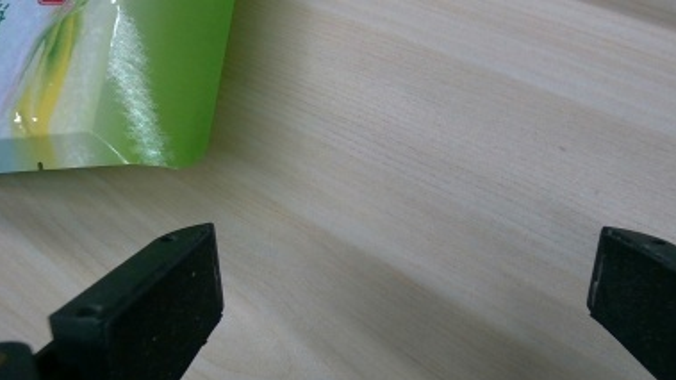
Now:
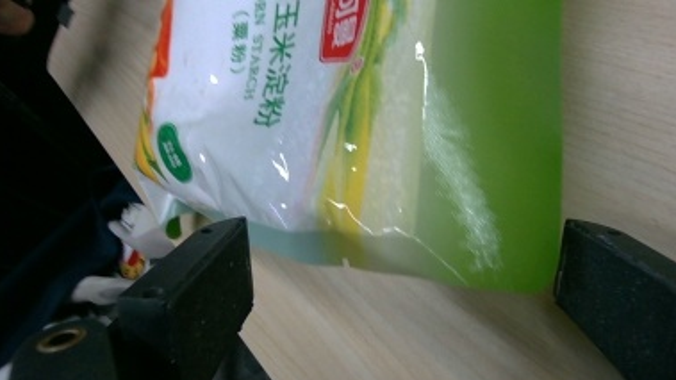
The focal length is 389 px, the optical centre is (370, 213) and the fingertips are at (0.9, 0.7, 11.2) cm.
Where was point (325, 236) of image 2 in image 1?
[19, 142]
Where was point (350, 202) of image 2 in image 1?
[43, 111]
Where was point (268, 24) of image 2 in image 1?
out of view
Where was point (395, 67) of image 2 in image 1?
[94, 8]
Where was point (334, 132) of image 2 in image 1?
[38, 58]
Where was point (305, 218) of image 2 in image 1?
out of view
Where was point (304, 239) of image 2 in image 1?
out of view
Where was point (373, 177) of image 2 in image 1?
[66, 90]
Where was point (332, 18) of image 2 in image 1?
out of view
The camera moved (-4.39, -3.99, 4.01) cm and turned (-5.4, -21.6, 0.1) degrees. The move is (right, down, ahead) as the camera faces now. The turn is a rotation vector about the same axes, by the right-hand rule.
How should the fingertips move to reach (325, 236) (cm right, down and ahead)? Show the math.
Same point in image 1: (19, 142)
Lens distortion: small
With the camera's turn undone = (19, 142) rotated by (5.4, 21.6, -0.1) degrees = (221, 123)
Disparity in y = 123 - 236 = -113 px
Pixels from centre = 123 - 213 = -90 px
Depth = (focal length × move down - pixels from centre × move ahead) / disparity = (389 × (-3.99) - (-90) × 4.01) / (-113) = (-1552.11 - (-360.9)) / (-113) = -1191.21 / (-113) = 10.5 cm
Right of the camera = (x - centre x) × depth / focal length = (325 - 370) × 10.5 / 389 = -1.2 cm
Down from the camera = (y - centre y) × depth / focal length = (236 - 213) × 10.5 / 389 = 0.6 cm
Offset = (right, down, depth) - fingertips = (-1.2, 0.6, 10.5) - (0.9, 0.7, 11.2) = (-2.1, -0.1, -0.7) cm
Between the fingers? maybe
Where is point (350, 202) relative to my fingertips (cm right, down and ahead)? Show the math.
Same point in image 1: (43, 111)
Lens distortion: small
With the camera's turn undone = (43, 111) rotated by (5.4, 21.6, -0.1) degrees = (235, 95)
Disparity in x = 235 - 350 = -115 px
Pixels from centre = 235 - 370 = -135 px
Depth = (focal length × move right - pixels from centre × move ahead) / disparity = (389 × (-4.39) - (-135) × 4.01) / (-115) = (-1707.71 - (-541.35)) / (-115) = -1166.36 / (-115) = 10.1 cm
Right of the camera = (x - centre x) × depth / focal length = (350 - 370) × 10.1 / 389 = -0.5 cm
Down from the camera = (y - centre y) × depth / focal length = (202 - 213) × 10.1 / 389 = -0.3 cm
Offset = (right, down, depth) - fingertips = (-0.5, -0.3, 10.1) - (0.9, 0.7, 11.2) = (-1.4, -1.0, -1.1) cm
Between the fingers? maybe
